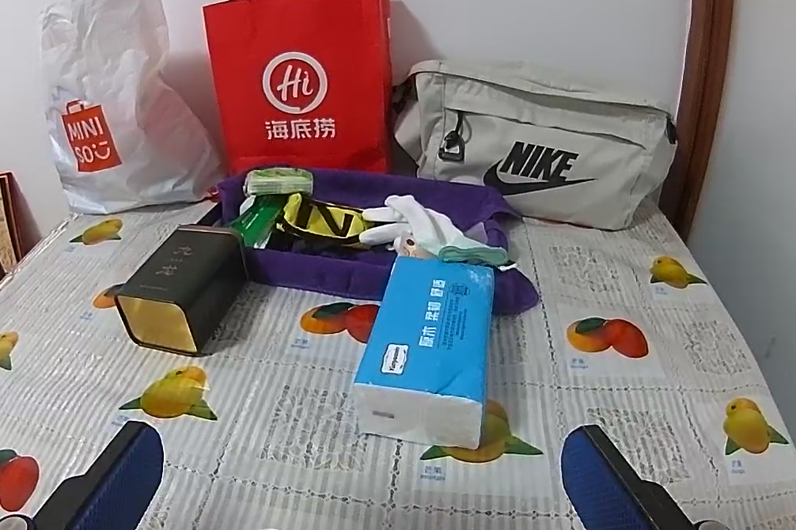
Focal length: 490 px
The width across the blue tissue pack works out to 84 millimeters.
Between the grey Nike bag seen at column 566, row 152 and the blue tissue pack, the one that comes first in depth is the blue tissue pack.
